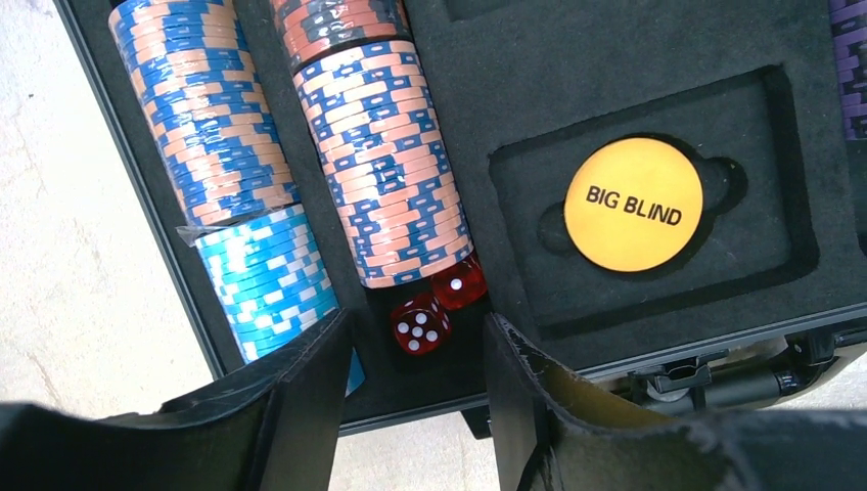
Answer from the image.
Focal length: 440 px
Query: Quick check: the yellow disc wider than 9 centimetres?
A. Yes
B. No
Result: B
Query: In this image, is the red die near (419, 319) narrower than 4.5 centimetres?
A. Yes
B. No
Result: A
Query: In terms of distance to the camera, which is greater: the black case or the yellow disc?
A. the yellow disc
B. the black case
Result: A
